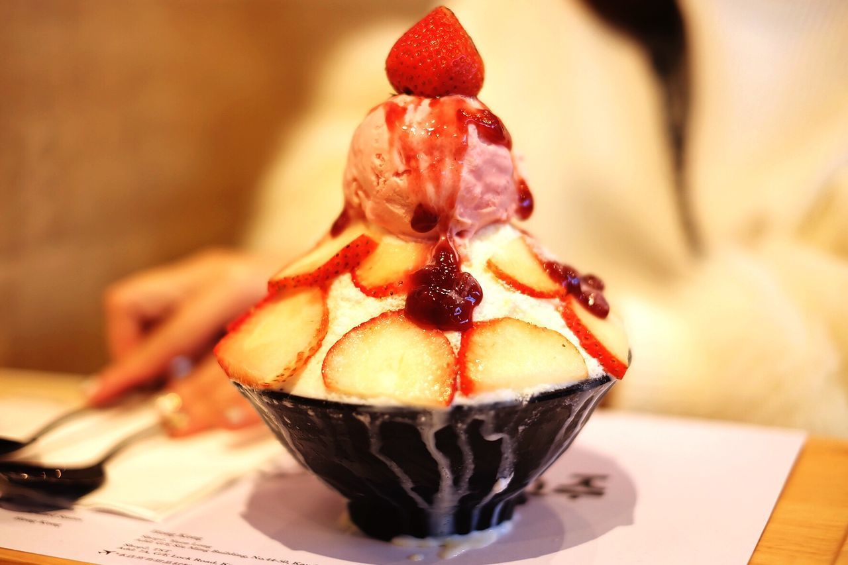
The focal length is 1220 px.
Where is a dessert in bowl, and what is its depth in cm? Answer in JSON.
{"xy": [427, 317], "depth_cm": 46.0}
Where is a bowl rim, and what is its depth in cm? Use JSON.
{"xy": [452, 407], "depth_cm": 44.6}
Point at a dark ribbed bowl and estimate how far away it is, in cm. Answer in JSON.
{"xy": [429, 455], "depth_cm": 45.9}
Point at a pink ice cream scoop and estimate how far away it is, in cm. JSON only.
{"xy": [433, 169], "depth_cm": 48.0}
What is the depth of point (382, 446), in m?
0.459
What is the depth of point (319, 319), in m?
0.482
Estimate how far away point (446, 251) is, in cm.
48.0
